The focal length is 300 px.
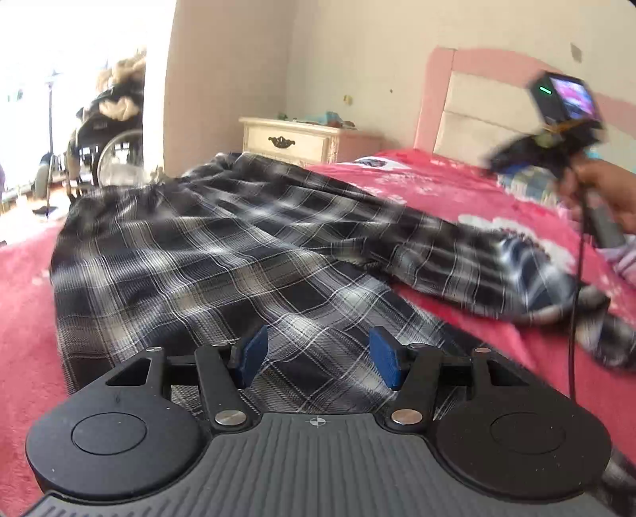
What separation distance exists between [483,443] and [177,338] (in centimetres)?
15.9

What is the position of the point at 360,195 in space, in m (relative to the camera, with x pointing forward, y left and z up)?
(0.438, -0.060, 0.101)

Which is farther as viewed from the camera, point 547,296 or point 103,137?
point 103,137

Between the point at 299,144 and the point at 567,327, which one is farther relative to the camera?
the point at 299,144

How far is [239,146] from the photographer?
141.3cm

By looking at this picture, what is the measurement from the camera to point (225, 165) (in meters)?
0.422

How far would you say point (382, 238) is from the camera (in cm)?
29.7

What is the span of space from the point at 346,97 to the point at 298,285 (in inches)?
54.26

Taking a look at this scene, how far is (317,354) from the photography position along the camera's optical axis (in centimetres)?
17.4

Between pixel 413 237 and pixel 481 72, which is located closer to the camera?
pixel 413 237

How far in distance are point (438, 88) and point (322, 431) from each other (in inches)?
50.42

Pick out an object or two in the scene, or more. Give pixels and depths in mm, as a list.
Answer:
- plaid shirt (191,254): 233 mm

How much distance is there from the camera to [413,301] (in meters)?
0.244

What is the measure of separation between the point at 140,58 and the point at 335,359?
1.666 m

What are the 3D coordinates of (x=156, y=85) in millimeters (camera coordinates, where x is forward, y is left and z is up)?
(1009, 737, 791)

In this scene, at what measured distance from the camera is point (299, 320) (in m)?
0.198

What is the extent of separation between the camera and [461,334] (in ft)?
0.606

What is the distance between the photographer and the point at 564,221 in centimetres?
55.1
